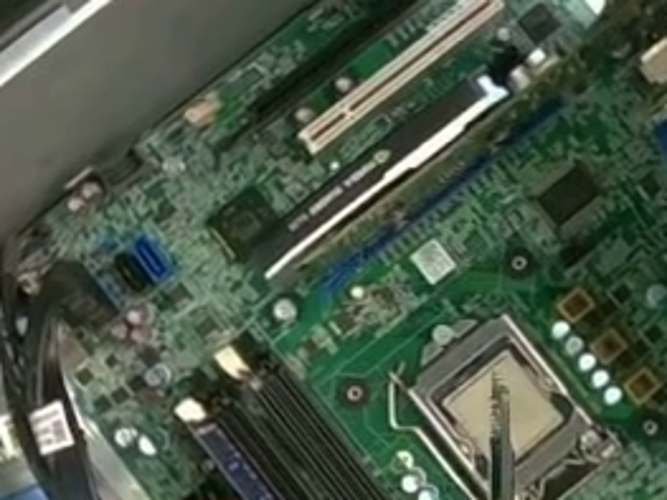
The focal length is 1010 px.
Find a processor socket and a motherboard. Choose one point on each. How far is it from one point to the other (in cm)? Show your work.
Processor socket: at (561, 447), depth ~ 35.0 cm
Motherboard: at (488, 239), depth ~ 36.0 cm
Difference across the image ~ 7.7 cm
Depth difference = 36.0 - 35.0 = 1.0 cm
Straight-line distance = sqrt(difference across the image**2 + depth difference**2) = sqrt(7.7**2 + 1.0**2) = 7.8 cm
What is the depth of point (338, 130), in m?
0.351
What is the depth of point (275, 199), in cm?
36.1
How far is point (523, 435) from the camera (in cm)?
35.1
